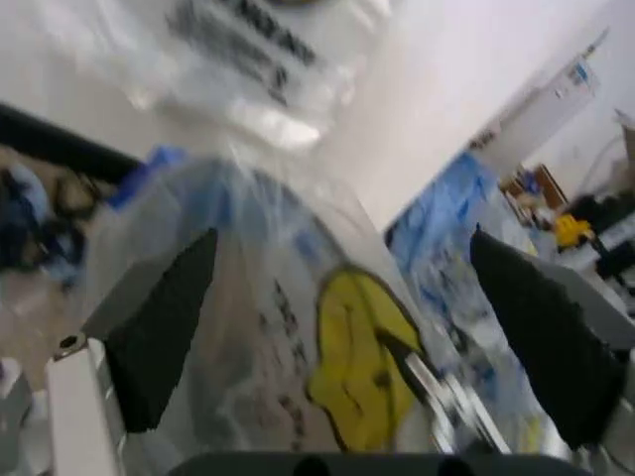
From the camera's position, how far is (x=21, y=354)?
13.58 inches

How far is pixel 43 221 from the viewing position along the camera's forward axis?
38.7cm

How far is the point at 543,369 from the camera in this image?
9.4cm

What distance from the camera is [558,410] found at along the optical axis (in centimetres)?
8.9

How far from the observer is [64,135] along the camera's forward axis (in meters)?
0.381

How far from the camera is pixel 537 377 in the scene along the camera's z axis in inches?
3.80

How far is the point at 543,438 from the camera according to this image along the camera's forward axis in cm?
72.6

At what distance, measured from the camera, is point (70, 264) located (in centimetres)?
40.1
